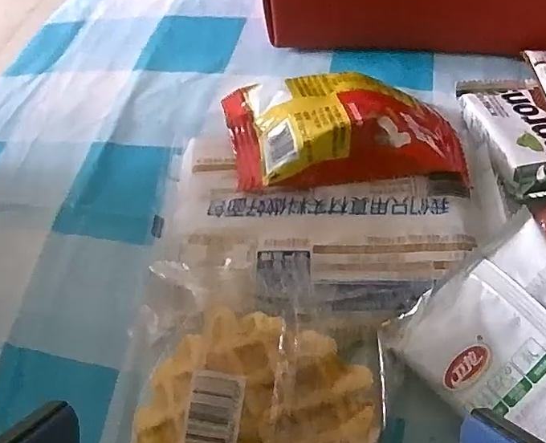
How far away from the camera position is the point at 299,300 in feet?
0.65

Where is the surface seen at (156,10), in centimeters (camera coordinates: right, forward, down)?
(-7.1, 34.8, -13.0)

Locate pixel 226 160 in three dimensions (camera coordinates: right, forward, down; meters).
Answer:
(-0.018, 0.235, -0.024)

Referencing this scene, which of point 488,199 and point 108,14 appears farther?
point 108,14

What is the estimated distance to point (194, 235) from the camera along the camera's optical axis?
0.22 m

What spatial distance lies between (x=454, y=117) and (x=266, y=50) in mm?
107

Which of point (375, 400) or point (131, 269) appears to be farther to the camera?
point (131, 269)

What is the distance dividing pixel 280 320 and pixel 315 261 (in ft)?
0.11

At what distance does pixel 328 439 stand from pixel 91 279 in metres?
0.12

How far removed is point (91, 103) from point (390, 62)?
0.15 metres

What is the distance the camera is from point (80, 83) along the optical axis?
31.1 centimetres

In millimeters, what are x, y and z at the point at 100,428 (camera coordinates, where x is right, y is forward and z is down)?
(-61, 196, 72)

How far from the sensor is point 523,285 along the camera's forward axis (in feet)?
0.61

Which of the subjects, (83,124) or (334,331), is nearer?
(334,331)

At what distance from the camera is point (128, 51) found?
12.72 inches

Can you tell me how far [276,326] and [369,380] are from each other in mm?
32

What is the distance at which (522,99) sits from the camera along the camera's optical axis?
0.821 ft

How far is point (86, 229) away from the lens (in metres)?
0.25

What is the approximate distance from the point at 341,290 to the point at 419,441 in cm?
5.8

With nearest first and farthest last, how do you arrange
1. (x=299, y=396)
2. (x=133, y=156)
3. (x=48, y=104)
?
1. (x=299, y=396)
2. (x=133, y=156)
3. (x=48, y=104)

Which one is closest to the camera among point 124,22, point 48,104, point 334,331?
point 334,331

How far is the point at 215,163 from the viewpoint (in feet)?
0.77

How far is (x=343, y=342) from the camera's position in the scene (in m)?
0.19
